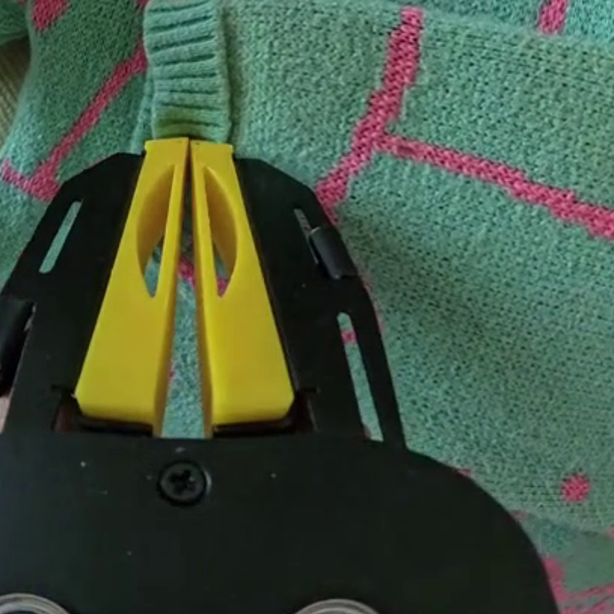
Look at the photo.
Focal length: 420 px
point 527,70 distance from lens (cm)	12.0
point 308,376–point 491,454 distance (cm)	12.3
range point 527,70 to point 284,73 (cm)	8.6
